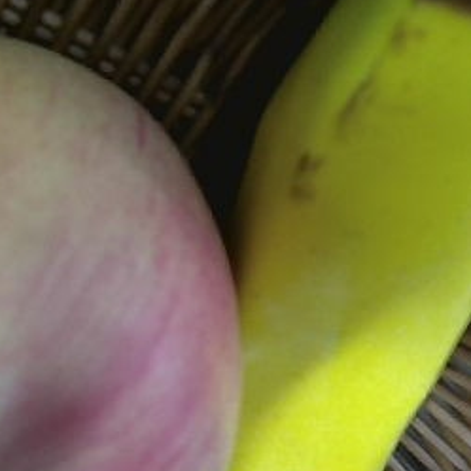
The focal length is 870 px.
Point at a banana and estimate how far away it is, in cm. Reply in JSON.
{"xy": [405, 133], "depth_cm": 10.7}
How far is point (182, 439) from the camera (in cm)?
10.2
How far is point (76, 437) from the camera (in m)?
0.094
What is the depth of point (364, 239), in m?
0.113
